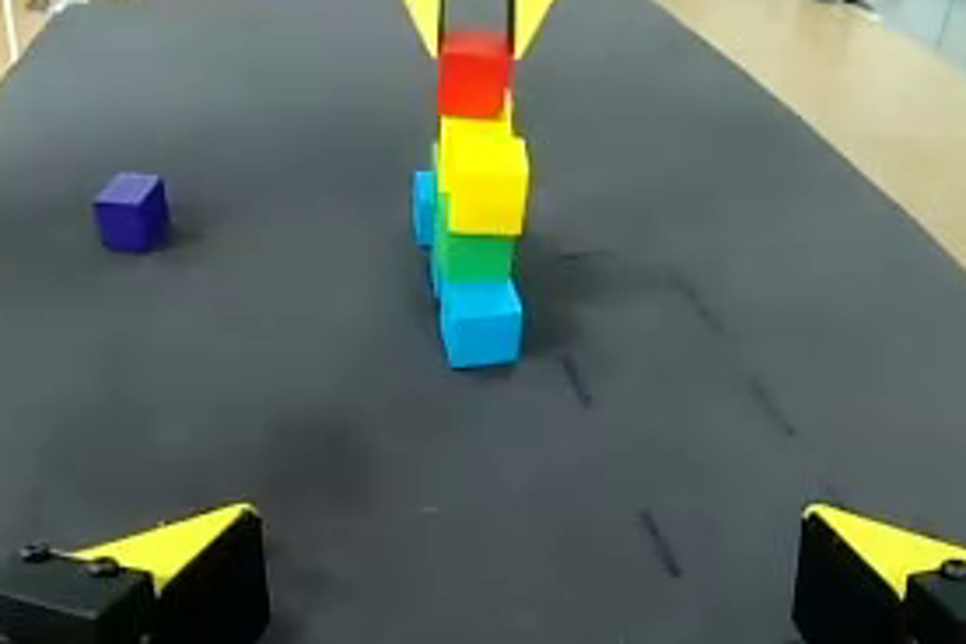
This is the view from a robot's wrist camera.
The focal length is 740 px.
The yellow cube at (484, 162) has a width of 4 cm.
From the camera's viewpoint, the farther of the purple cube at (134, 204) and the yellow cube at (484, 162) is the purple cube.
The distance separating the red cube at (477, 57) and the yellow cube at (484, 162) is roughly 5 cm.
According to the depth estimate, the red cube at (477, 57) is 30 cm from the camera.
